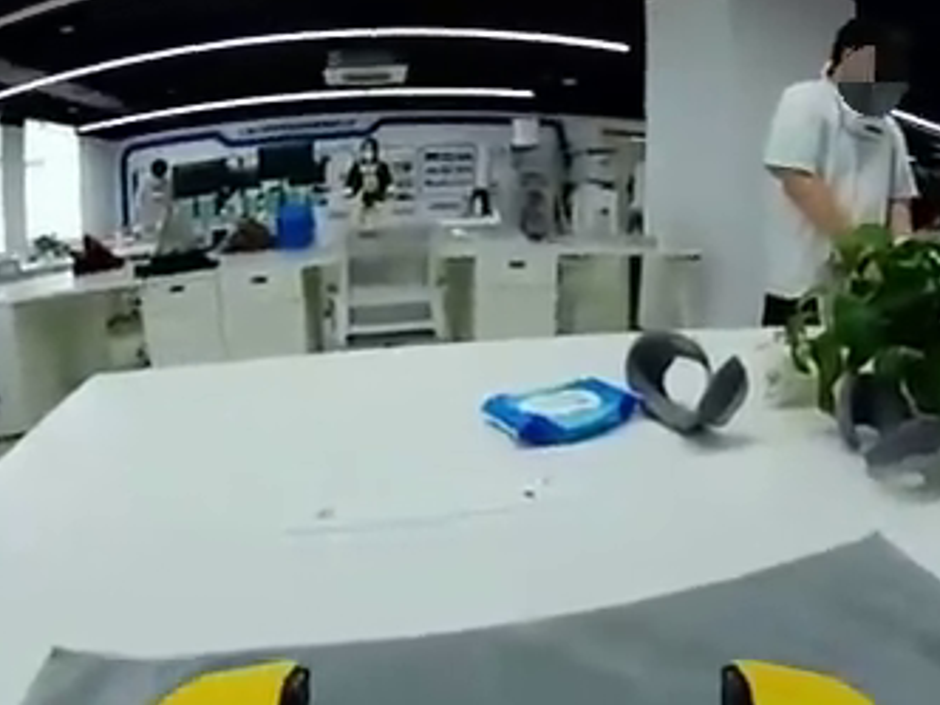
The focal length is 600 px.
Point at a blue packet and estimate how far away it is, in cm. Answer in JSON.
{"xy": [567, 414], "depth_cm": 71.9}
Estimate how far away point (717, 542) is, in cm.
49.7
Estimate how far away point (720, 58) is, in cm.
305.3
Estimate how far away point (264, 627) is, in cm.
37.3
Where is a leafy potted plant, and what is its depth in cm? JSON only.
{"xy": [927, 324], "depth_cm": 60.3}
